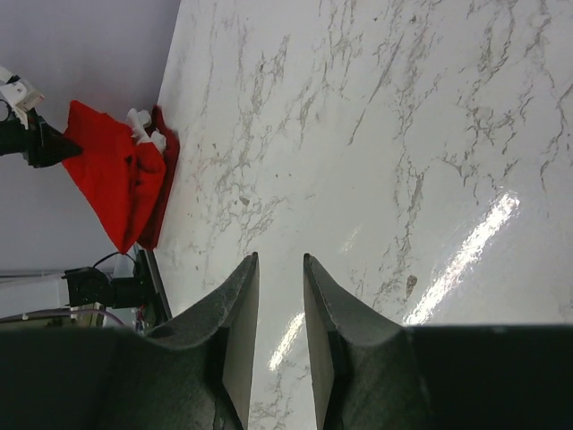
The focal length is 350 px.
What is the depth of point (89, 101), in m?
0.752
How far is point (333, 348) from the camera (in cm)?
6.5
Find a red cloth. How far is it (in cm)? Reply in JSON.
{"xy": [118, 174], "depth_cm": 61.1}
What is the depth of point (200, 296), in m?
0.513
